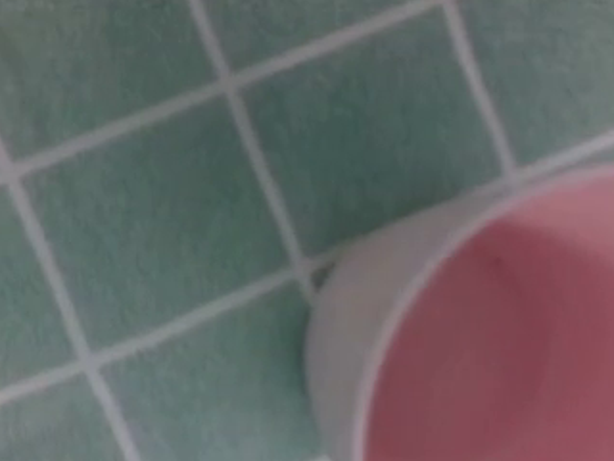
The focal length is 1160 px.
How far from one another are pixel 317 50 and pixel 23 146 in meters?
0.067

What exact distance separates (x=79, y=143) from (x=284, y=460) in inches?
3.25

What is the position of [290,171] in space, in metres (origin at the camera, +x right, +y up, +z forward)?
(-0.004, 0.013, 0.254)

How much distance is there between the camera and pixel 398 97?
257 mm

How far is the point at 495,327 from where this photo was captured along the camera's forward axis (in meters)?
0.249

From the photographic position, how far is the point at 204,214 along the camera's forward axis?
0.821 ft

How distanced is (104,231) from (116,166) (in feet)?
0.046

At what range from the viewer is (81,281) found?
245mm

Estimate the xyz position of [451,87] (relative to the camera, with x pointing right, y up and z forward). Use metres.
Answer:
(0.031, 0.031, 0.258)

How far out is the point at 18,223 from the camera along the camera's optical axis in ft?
0.797

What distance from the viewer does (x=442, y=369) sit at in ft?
0.825

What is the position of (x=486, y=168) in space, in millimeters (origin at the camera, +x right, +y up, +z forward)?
(39, 13, 259)

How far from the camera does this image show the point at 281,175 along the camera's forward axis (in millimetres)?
254

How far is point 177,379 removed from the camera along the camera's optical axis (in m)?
0.249

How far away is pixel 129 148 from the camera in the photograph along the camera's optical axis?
0.247 meters

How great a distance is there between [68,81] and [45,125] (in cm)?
1.1

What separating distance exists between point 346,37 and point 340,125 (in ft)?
0.063
